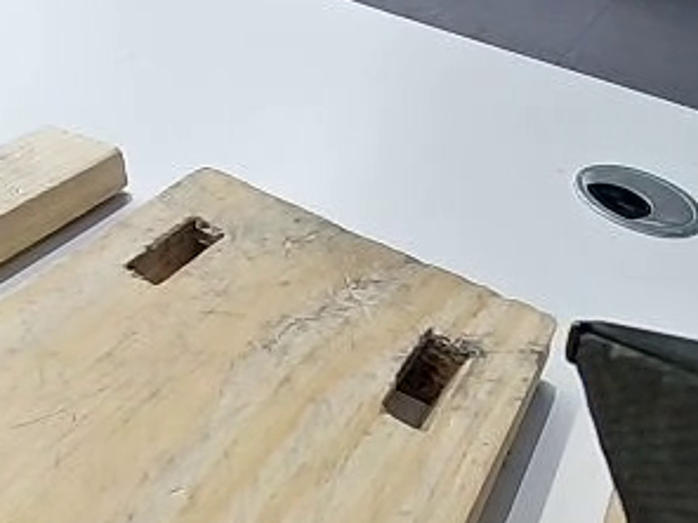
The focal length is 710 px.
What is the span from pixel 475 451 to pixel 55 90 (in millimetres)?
268

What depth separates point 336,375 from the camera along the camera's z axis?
0.632ft

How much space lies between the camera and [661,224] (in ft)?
1.115

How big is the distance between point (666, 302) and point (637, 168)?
0.109 meters

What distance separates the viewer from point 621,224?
33.4 centimetres

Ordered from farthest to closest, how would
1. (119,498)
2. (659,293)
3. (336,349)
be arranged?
(659,293)
(336,349)
(119,498)

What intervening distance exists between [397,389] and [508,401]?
0.030 meters

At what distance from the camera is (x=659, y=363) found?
8.0cm

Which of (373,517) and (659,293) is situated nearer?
(373,517)

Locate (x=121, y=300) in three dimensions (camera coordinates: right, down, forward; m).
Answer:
(-0.065, 0.011, 0.199)

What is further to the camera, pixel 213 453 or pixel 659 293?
pixel 659 293

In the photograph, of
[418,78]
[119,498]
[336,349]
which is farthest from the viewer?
[418,78]

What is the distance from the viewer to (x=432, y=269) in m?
0.239

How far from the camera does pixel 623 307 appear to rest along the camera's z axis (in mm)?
286

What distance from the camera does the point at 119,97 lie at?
0.345 metres

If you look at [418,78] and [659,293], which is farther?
[418,78]

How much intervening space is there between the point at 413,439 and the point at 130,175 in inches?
6.94

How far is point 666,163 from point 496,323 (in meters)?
0.216

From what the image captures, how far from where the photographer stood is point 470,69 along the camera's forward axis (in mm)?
444

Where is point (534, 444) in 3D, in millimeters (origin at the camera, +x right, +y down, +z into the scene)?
(56, 56, 222)

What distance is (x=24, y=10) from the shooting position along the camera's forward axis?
0.402 meters

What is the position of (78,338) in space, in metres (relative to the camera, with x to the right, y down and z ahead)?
(-0.072, 0.020, 0.184)

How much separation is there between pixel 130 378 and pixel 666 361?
134mm
